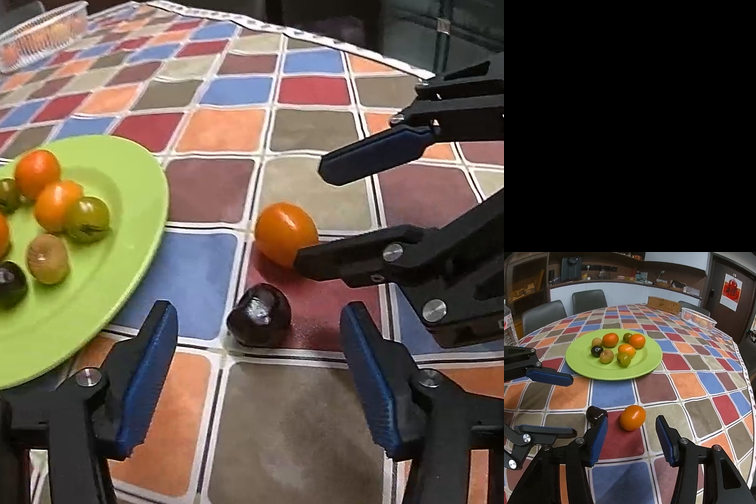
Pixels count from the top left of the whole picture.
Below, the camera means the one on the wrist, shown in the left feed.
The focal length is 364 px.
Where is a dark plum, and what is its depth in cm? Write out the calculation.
Pixel: (260, 314)
Edges: (243, 345), (282, 293)
Apparent size = sqrt((282 - 243)^2 + (345 - 293)^2) = 65 px
Actual size: about 2.9 cm
Depth = focal length * actual size / apparent size = 364 * 2.9 / 65 = 16.2 cm
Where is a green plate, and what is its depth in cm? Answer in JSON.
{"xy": [120, 193], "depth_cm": 23.4}
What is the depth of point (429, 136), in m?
0.147
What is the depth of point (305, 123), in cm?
29.5
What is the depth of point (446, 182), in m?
0.229
